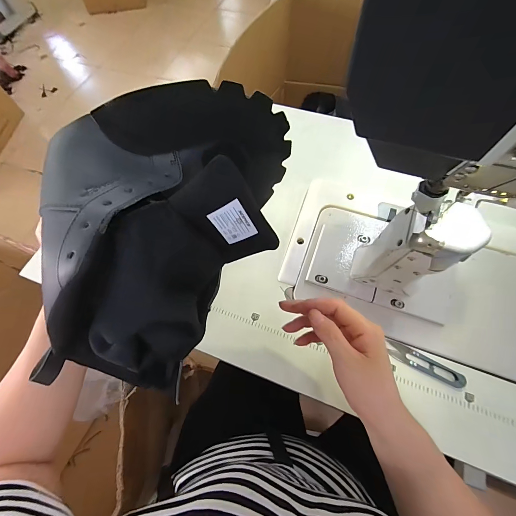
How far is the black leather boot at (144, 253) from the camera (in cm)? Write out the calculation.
Edges: (162, 84), (162, 390)
Actual size ≈ 28.0 cm
Apparent size = 390 - 84 = 306 px
Focal length ≈ 280 px
Depth = focal length × actual size / apparent size = 280 × 28.0 / 306 = 25.6 cm
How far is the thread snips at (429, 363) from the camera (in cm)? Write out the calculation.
Edges: (386, 345), (466, 386)
Actual size ≈ 12.1 cm
Apparent size = √((466 - 386)² + (386 - 345)²) = 90 px
Depth = focal length × actual size / apparent size = 280 × 12.1 / 90 = 37.6 cm
